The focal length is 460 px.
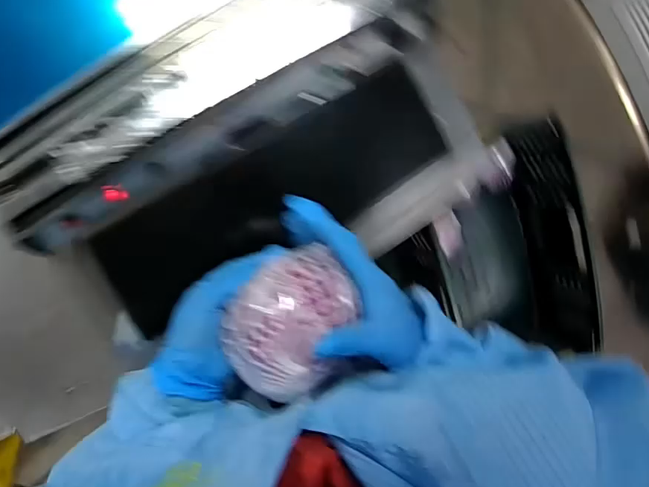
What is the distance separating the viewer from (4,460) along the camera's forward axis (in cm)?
100.7

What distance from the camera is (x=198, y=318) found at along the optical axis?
0.367 m

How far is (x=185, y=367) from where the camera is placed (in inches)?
13.80

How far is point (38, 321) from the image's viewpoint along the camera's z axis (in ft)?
1.636

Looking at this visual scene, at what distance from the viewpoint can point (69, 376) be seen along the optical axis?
0.516m

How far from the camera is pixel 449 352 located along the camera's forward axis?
348 mm

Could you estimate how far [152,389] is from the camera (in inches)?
13.63

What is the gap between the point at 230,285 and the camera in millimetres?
382
